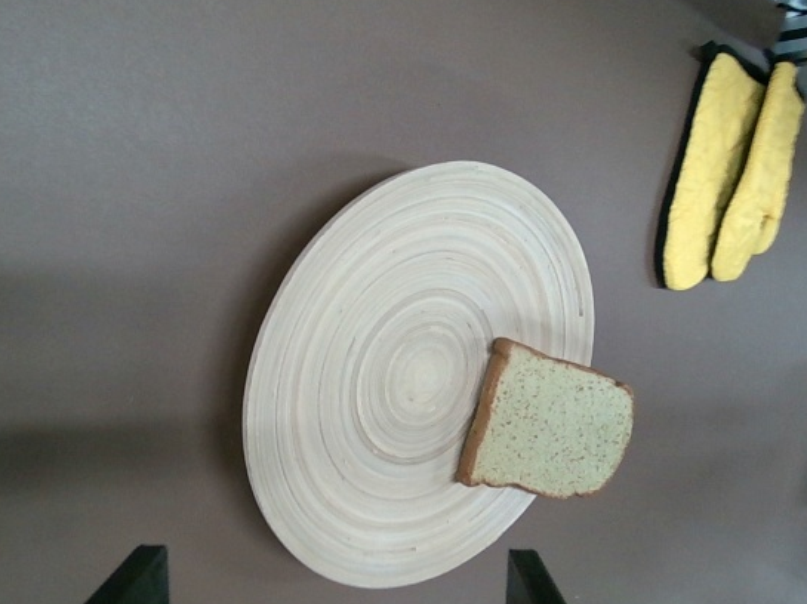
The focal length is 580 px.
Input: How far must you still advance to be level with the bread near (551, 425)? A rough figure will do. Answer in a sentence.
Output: Looking down the gripper's axis, the fingertips are behind the bread near (551, 425) by 11 in.
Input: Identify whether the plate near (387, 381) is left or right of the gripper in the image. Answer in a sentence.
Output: With the gripper as reference, the plate near (387, 381) sits to the right.
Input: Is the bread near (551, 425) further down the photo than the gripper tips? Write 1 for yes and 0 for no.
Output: 0.
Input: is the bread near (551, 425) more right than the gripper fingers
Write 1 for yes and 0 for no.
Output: 1
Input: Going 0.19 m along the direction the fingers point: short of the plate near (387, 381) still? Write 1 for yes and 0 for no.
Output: 1
